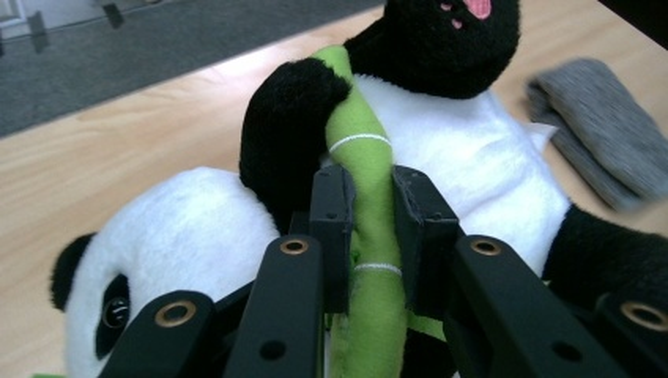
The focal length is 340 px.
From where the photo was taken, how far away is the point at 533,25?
0.397 m

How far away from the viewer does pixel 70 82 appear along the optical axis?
3.641 feet

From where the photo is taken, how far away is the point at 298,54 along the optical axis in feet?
1.139

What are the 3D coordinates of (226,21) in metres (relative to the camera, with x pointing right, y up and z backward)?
(-0.413, 0.642, -1.299)

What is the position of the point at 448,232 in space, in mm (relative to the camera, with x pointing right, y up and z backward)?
(26, -10, -76)

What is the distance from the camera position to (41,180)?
26.5 cm

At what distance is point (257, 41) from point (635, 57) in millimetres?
1147

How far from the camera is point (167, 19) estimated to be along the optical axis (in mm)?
1278

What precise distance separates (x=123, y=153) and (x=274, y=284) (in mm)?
278

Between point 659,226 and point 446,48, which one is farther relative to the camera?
point 659,226

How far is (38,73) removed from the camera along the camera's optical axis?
3.663 ft

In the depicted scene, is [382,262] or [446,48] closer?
[382,262]

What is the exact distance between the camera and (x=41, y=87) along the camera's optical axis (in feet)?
3.583

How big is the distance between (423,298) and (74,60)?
1.478 metres

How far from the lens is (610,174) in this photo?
28.7 cm

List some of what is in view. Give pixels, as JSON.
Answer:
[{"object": "panda", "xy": [473, 158]}]

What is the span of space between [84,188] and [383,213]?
0.879 ft

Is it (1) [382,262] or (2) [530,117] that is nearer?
(1) [382,262]
